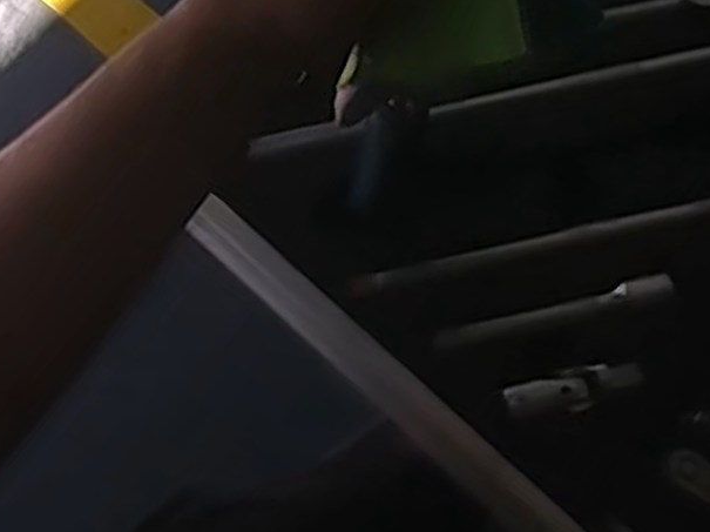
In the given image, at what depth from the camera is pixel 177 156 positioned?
1.204 ft

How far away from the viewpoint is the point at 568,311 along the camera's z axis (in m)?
0.47

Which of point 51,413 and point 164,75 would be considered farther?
point 51,413

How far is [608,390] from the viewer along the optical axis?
18.33 inches

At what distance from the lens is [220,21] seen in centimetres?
34.3

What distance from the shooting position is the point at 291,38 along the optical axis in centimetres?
35.7

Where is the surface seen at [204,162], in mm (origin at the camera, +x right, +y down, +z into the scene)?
(-59, -41, 372)

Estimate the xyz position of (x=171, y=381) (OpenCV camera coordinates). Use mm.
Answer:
(-79, 50, 410)

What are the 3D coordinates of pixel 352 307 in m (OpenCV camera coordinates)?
(-0.001, 0.021, 0.482)

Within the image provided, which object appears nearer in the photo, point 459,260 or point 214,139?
point 214,139

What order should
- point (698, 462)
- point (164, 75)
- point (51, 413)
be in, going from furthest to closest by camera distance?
point (698, 462), point (51, 413), point (164, 75)

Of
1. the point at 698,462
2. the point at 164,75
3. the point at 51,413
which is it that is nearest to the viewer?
the point at 164,75

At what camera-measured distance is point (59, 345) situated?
37.7 centimetres

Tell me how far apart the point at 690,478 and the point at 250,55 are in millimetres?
294

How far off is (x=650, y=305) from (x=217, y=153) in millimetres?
233

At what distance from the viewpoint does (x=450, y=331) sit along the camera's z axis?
479mm

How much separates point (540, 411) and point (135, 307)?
21.0cm

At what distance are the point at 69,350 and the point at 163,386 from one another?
46 millimetres

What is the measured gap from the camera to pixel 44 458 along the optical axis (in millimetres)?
390

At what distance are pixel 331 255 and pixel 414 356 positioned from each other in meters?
0.07

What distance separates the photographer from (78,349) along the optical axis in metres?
0.38

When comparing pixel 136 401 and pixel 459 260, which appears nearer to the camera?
pixel 136 401

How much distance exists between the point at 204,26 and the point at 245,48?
1.9 cm
